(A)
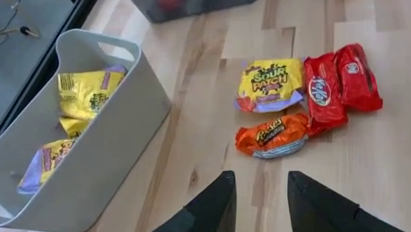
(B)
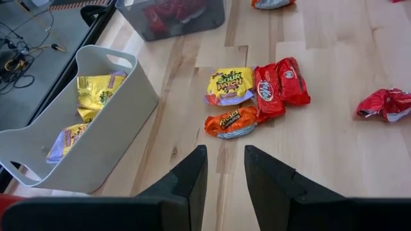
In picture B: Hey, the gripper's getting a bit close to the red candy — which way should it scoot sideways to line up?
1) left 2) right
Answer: 2
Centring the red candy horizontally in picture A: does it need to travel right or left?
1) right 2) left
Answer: 2
